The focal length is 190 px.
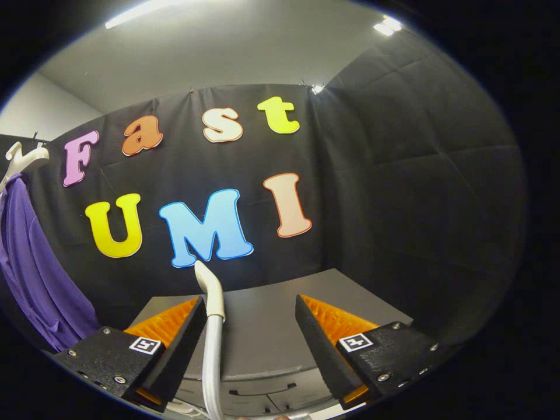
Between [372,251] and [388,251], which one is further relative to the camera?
[372,251]

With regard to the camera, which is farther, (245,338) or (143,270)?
(143,270)

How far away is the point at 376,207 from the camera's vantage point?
0.66m

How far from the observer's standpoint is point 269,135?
0.83 meters

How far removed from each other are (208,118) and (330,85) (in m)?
0.62

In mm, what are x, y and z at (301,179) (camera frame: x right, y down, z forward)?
(96, -151, 832)

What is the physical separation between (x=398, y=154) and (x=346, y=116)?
0.33 metres

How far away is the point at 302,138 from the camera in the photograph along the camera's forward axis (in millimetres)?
862

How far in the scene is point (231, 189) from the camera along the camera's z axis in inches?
29.11

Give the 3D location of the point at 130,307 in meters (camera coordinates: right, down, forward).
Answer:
(-0.625, 0.487, 0.532)

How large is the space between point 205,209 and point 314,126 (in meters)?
0.70

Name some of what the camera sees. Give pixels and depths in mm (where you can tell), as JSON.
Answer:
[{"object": "grey table", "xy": [266, 327], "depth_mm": 269}, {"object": "pale hose", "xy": [213, 327], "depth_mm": 218}, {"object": "purple garment", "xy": [33, 262]}, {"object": "white hanger", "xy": [23, 158]}]

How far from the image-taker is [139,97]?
2.384 ft

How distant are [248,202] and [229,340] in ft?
1.96

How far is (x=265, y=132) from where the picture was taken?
0.82m

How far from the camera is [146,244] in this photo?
0.61m

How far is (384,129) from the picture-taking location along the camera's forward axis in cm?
54.3

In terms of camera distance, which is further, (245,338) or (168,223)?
(168,223)
